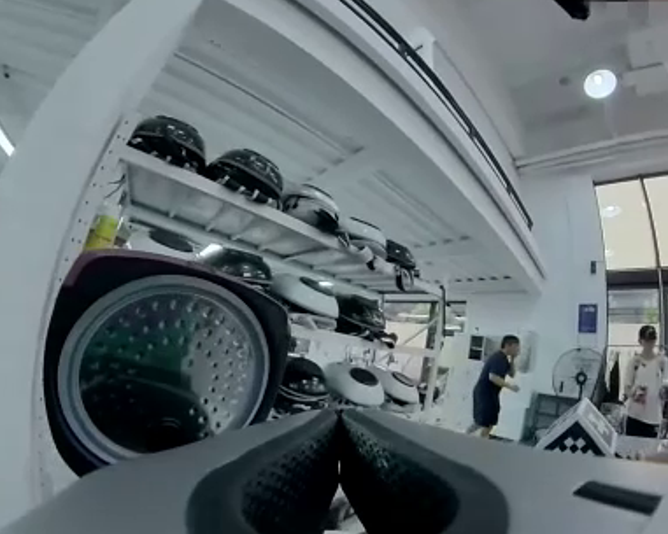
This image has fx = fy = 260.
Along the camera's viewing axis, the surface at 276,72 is 48.0 inches out.
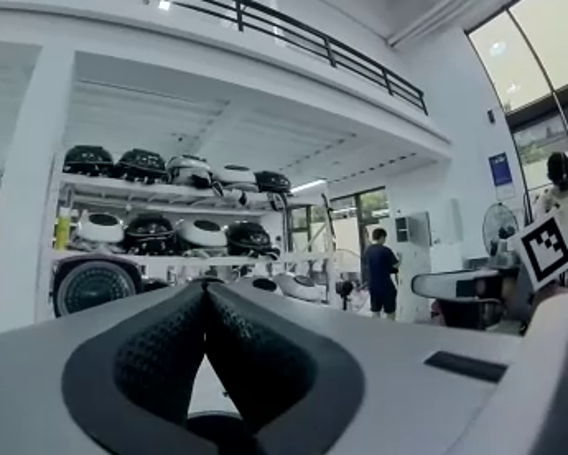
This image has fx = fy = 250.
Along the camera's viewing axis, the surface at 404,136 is 122.7 inches out.
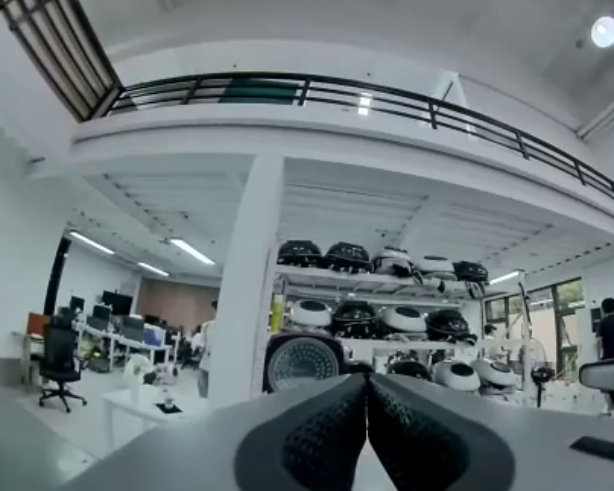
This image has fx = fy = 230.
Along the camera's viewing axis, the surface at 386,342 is 50.7 inches out.
